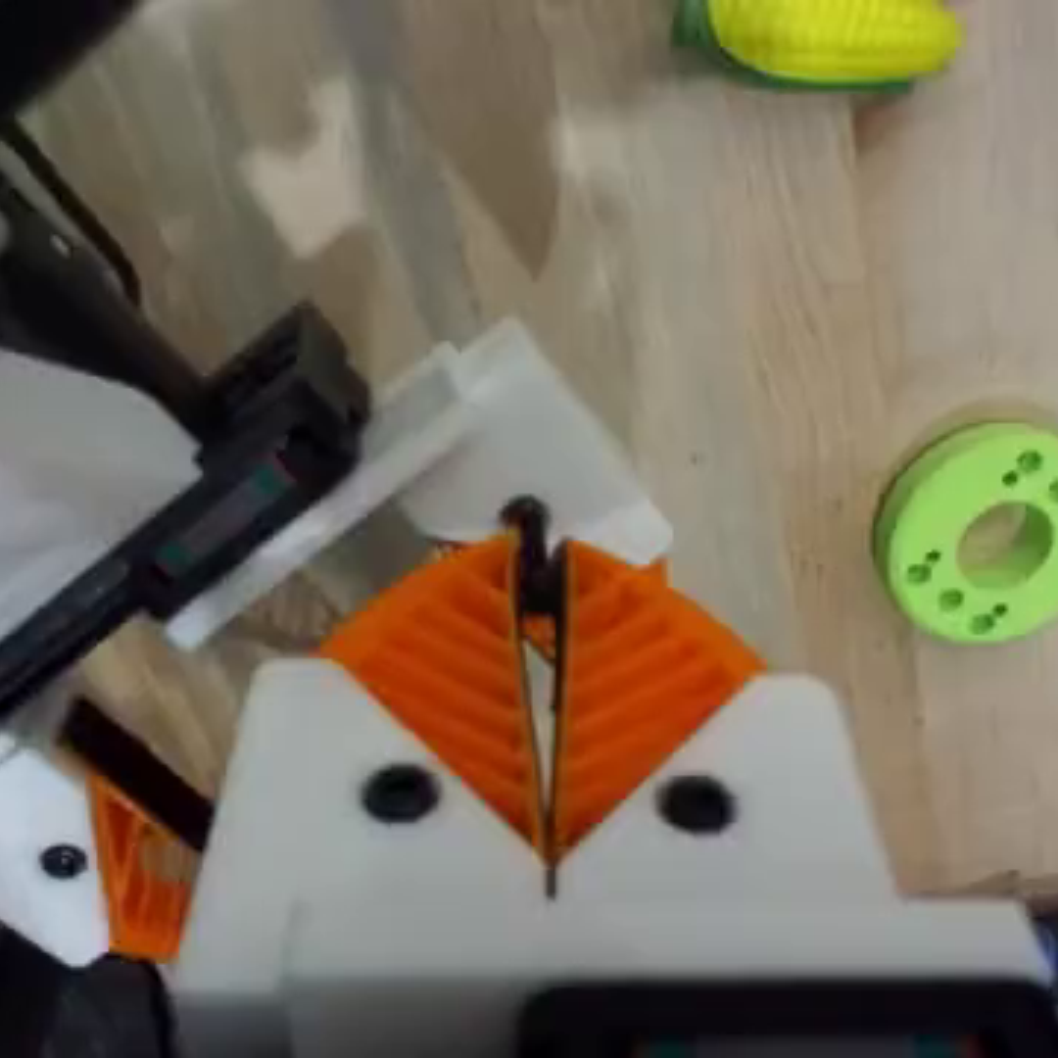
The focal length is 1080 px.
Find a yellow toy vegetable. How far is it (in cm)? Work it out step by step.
Pixel: (850, 48)
Edge pixels: (677, 44), (956, 44)
Span in the image = 956 - 677 = 279 px
True span ~ 8.7 cm
Depth = focal length * true span / span in the image = 1080 * 8.7 / 279 = 33.7 cm
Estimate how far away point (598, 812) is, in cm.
14.2
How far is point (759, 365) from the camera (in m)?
0.39
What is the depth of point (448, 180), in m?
0.36
